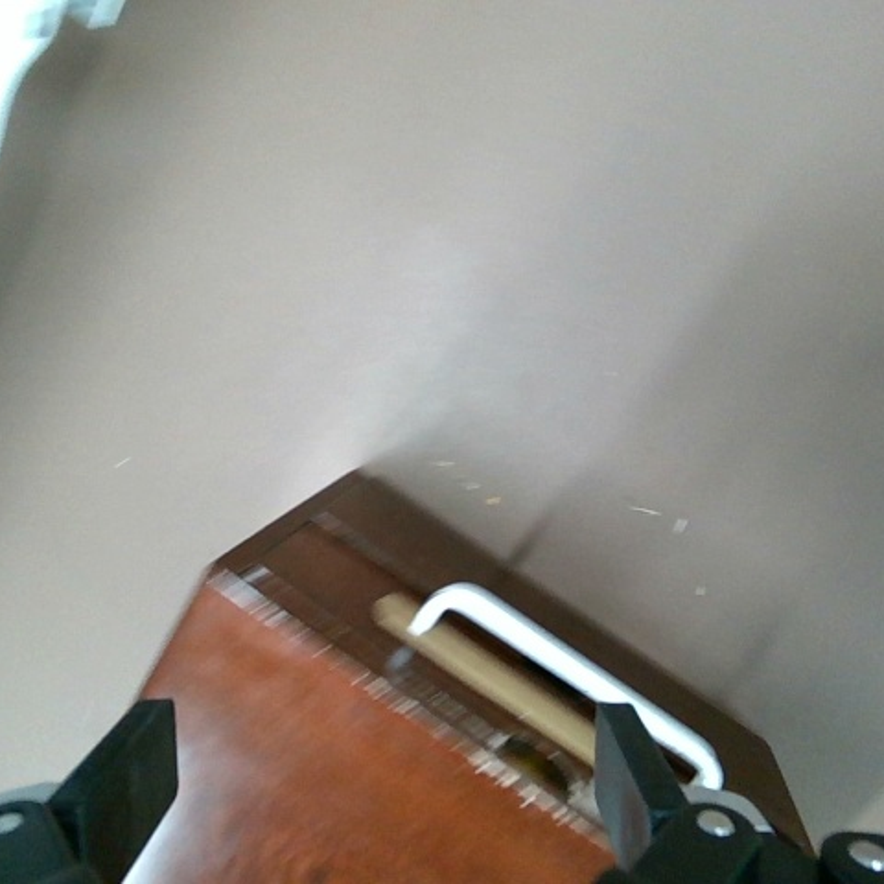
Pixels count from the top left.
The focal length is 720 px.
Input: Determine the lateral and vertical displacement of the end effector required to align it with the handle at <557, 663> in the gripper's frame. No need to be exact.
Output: 0.07 m to the right, 0.05 m down
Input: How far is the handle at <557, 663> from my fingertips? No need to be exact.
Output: 0.19 m
